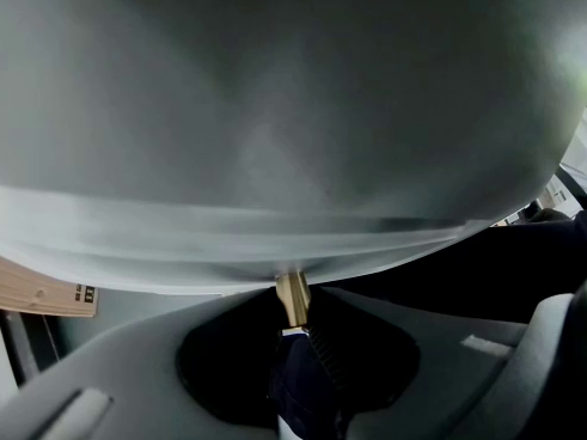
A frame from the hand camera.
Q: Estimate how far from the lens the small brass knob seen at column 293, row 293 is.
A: 9.4cm
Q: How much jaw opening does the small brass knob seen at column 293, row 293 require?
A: 1.6cm
